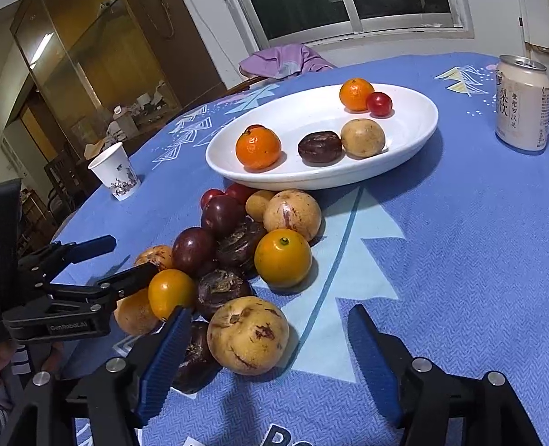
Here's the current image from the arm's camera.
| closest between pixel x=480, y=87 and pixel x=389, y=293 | pixel x=389, y=293 |
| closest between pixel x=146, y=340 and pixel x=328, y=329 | pixel x=146, y=340 |
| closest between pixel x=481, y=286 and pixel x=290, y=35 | pixel x=481, y=286 |
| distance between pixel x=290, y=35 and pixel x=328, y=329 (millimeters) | 1608 |
